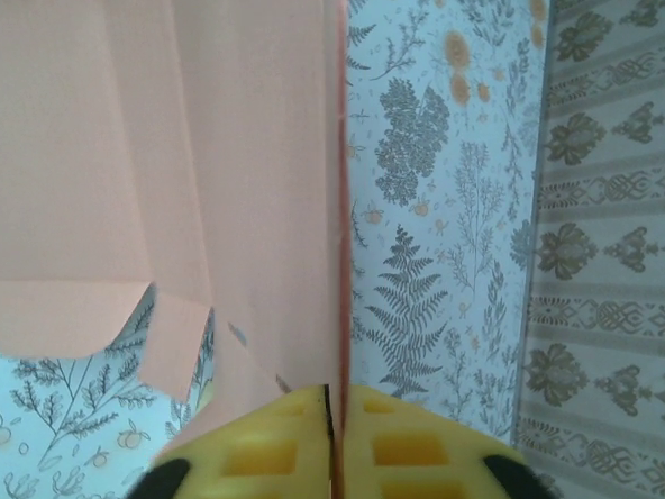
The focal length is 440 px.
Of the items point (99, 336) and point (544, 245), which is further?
point (544, 245)

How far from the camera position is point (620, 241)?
1.536 ft

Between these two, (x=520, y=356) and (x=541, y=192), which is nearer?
(x=520, y=356)

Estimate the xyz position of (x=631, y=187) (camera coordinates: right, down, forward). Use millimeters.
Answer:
(323, -67, 470)

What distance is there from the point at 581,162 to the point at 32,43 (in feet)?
1.792

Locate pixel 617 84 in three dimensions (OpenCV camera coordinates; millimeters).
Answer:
(333, -192, 506)

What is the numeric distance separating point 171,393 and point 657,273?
1.522 feet

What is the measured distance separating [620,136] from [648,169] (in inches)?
2.08

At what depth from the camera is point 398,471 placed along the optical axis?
61mm

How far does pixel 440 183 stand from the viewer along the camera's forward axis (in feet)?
1.430

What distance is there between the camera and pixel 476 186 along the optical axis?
0.465 meters

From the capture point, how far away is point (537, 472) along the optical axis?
48.8 cm

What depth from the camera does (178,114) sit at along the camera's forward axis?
181mm

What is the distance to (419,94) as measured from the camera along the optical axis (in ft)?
1.390

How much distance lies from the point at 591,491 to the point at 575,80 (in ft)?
1.552

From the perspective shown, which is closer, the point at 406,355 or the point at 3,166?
the point at 3,166

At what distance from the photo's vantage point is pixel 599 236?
0.487 metres

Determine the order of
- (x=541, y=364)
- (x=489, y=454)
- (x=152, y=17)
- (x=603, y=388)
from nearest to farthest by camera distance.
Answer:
(x=489, y=454) → (x=152, y=17) → (x=603, y=388) → (x=541, y=364)

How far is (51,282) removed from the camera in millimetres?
215

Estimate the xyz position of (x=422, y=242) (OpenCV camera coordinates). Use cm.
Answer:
(8.6, -0.7, 42.0)

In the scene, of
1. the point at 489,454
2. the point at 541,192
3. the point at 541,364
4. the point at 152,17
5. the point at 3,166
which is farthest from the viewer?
the point at 541,192

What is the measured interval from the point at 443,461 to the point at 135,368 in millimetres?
258

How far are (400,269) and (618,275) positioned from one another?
0.247m
